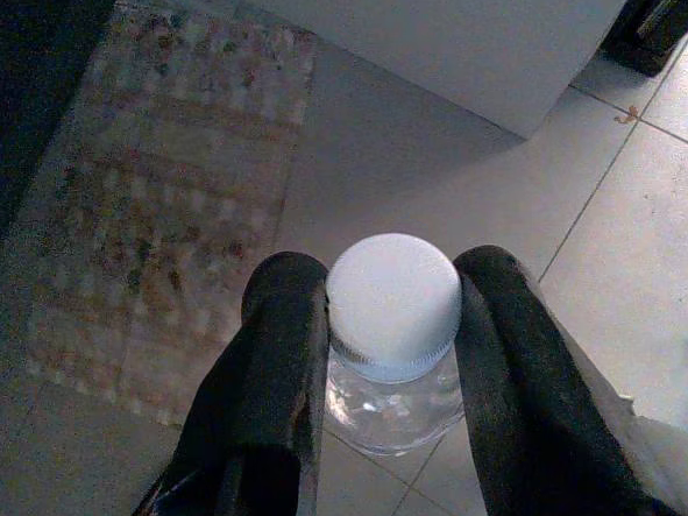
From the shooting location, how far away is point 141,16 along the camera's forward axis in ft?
2.361

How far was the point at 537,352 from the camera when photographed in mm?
64

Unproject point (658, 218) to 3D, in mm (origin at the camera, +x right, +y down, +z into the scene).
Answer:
(394, -50, 578)

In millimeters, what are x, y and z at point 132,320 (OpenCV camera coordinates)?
(-321, 95, 725)

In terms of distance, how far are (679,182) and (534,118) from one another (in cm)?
21.6

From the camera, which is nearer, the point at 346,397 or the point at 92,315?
the point at 346,397

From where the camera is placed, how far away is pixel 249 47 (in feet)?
2.258

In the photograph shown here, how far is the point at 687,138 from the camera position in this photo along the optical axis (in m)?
0.576

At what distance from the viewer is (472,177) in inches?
24.62

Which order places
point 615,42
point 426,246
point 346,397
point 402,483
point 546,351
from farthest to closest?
1. point 402,483
2. point 615,42
3. point 346,397
4. point 426,246
5. point 546,351

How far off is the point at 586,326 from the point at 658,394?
119 mm

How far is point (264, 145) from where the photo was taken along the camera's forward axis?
68.5cm

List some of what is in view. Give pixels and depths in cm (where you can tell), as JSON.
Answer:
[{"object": "patterned rug", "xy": [156, 198], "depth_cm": 71.7}, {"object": "clear bottle", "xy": [396, 379]}]

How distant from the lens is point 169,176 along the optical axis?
713mm

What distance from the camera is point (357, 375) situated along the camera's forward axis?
0.329 ft

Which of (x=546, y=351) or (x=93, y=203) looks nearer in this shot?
(x=546, y=351)

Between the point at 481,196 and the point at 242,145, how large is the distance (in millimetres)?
347

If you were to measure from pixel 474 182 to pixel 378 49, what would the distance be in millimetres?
209
